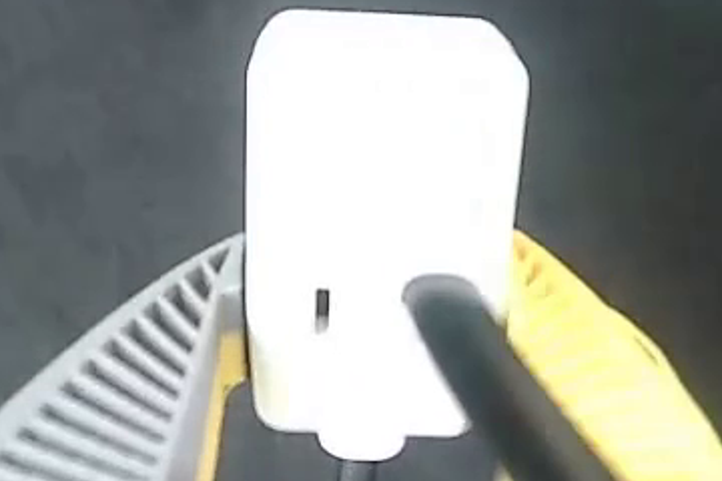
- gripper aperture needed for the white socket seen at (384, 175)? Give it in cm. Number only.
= 3.1
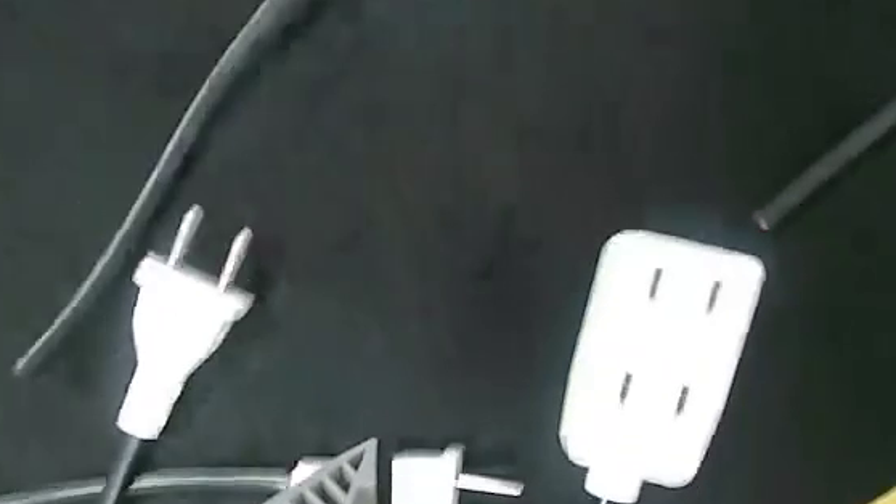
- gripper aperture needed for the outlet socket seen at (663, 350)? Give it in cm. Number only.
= 3.1
